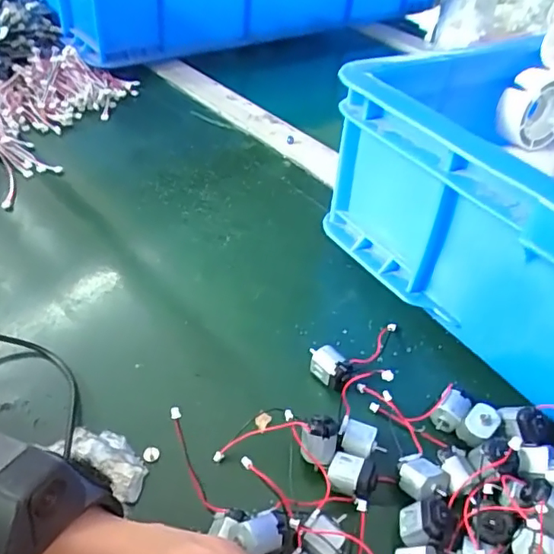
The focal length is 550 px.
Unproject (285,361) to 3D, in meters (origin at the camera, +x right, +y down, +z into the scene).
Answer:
(0.006, 0.053, 0.343)

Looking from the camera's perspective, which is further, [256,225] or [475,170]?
[256,225]

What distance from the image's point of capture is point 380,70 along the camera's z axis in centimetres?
33.0

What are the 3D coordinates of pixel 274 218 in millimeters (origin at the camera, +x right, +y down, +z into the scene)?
(-2, -47, 440)

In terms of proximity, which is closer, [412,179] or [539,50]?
[412,179]

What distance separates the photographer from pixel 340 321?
1.189 feet

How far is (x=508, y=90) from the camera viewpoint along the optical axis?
38.3 centimetres

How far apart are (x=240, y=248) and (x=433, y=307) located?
15.6 cm

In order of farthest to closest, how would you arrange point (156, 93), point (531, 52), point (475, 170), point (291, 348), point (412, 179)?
point (156, 93) → point (531, 52) → point (291, 348) → point (412, 179) → point (475, 170)

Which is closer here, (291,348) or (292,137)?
(291,348)

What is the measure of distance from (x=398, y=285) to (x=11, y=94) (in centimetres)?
44.2

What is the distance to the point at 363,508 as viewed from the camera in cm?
26.8

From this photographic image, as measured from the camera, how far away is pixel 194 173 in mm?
483

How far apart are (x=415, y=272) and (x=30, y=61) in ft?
1.543

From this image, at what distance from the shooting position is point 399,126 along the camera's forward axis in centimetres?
29.6

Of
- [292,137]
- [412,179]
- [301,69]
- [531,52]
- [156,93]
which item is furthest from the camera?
[301,69]

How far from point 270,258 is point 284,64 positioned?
0.399 metres

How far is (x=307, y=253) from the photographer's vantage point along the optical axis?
41.3 centimetres

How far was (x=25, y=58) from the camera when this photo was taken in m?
0.578

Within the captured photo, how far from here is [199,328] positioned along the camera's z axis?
1.174 feet

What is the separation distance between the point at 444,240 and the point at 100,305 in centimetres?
23.5

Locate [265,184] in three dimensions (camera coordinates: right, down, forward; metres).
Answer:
(-0.009, -0.079, 0.468)

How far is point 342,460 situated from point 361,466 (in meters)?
0.010
